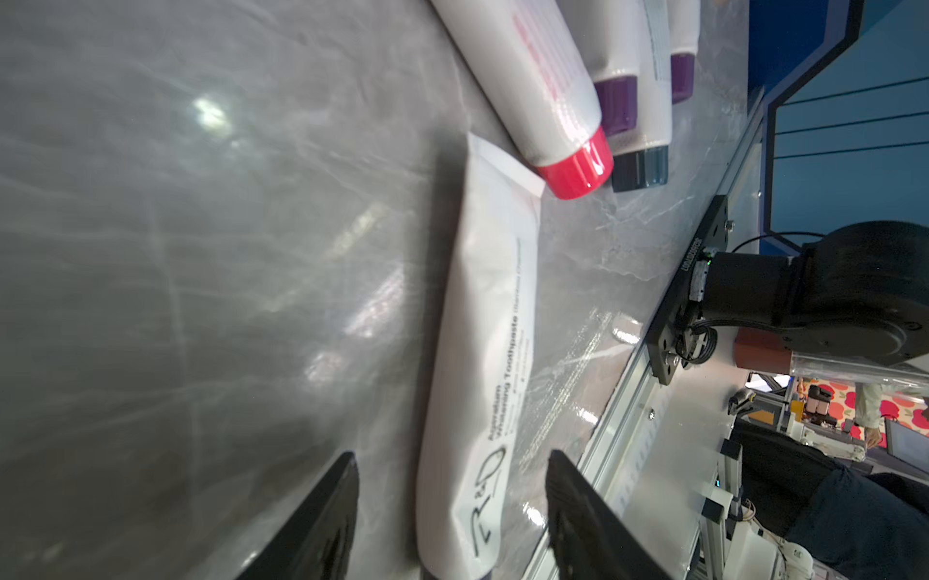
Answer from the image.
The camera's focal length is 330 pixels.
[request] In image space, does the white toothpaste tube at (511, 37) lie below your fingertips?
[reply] No.
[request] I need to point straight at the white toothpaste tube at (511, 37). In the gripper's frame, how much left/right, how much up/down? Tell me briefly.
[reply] Go 1.7 centimetres right and 10.6 centimetres up.
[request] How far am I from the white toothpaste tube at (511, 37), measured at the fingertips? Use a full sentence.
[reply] Measured from the fingertips, the white toothpaste tube at (511, 37) is 12.2 centimetres away.
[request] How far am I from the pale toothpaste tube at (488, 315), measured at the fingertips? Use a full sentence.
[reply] Measured from the fingertips, the pale toothpaste tube at (488, 315) is 4.5 centimetres away.
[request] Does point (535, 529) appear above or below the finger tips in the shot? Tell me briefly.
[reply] Point (535, 529) appears below the finger tips in the shot.
